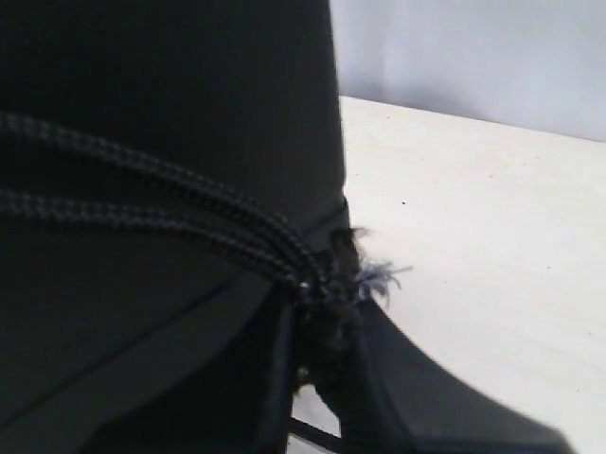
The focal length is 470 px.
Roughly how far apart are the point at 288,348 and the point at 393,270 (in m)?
0.20

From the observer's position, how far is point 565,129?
33.2cm

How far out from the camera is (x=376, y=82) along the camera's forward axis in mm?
363

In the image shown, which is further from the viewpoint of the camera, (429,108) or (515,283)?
(429,108)

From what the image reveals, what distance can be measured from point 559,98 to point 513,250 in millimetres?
115

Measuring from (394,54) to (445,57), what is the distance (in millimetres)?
36

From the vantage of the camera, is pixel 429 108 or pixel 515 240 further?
pixel 429 108

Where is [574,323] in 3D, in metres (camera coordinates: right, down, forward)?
(0.146, 0.062, 0.253)

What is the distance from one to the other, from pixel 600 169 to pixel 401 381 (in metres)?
0.30

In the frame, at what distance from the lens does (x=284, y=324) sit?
9.1 centimetres

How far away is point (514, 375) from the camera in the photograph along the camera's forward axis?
0.24m

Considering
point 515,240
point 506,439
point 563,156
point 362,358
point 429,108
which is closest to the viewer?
point 506,439

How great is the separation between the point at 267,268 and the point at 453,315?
181 mm

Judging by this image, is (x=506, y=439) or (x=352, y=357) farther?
(x=352, y=357)

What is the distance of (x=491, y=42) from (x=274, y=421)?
30.5 cm

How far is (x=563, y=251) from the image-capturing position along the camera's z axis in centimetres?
27.8

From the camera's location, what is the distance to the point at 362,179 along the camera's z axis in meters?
0.32

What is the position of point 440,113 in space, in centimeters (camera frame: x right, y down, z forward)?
(10.7, -7.4, 36.3)

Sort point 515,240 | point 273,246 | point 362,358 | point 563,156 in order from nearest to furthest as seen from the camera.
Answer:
1. point 362,358
2. point 273,246
3. point 515,240
4. point 563,156

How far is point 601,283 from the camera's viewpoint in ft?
0.87

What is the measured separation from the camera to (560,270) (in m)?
0.27

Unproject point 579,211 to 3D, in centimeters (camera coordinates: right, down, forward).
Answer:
(17.2, 0.2, 29.3)

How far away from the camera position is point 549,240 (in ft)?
0.93
